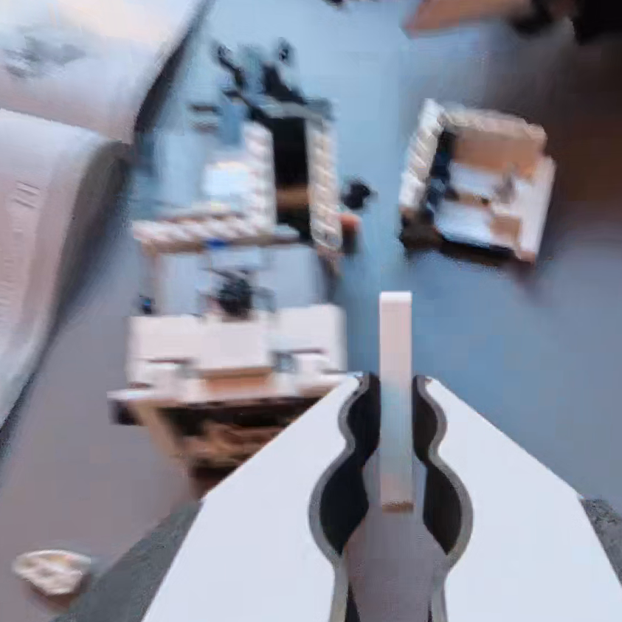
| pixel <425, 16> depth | 310 millimeters |
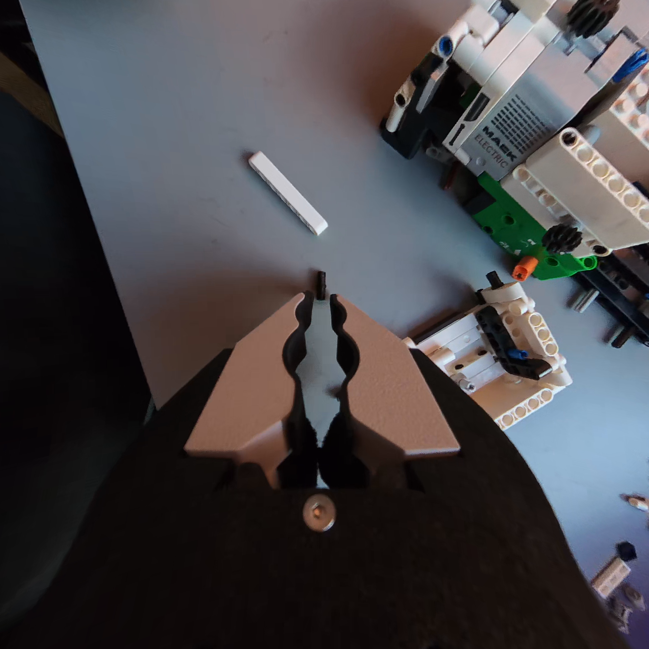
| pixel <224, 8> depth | 152 millimeters |
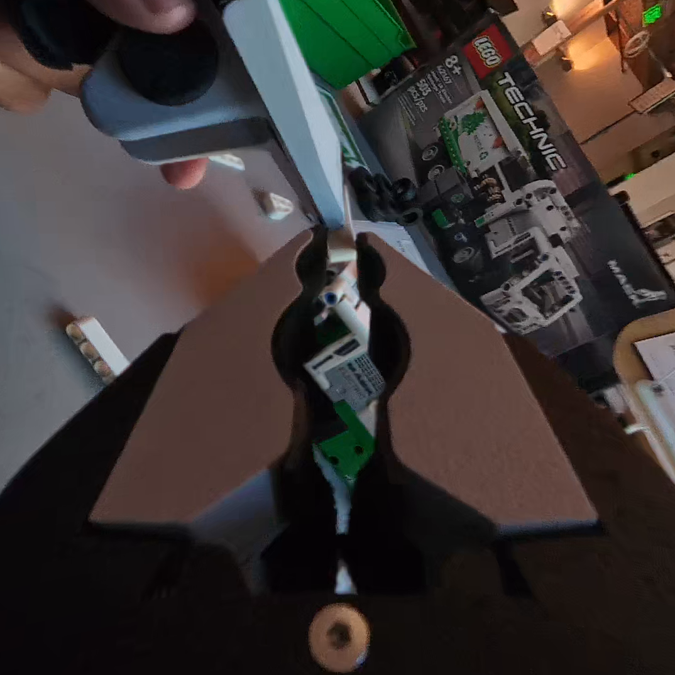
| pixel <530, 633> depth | 53 millimeters |
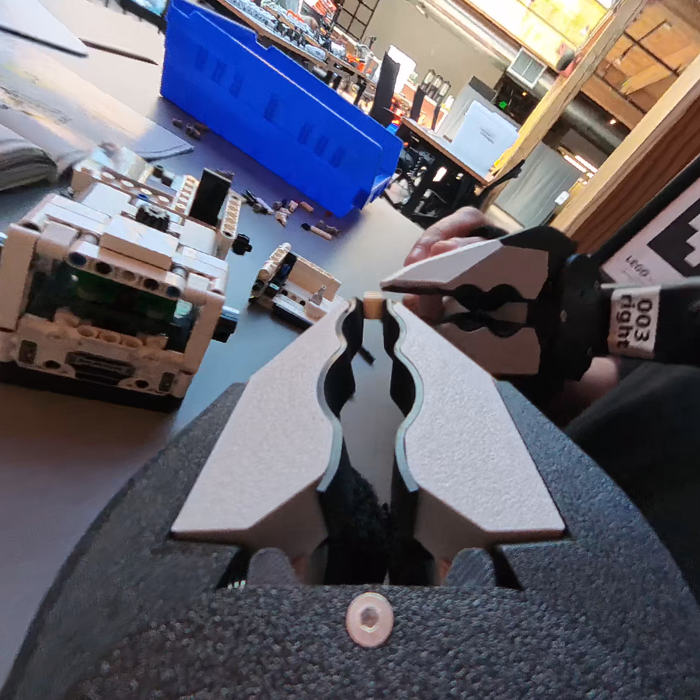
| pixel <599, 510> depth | 65 millimeters |
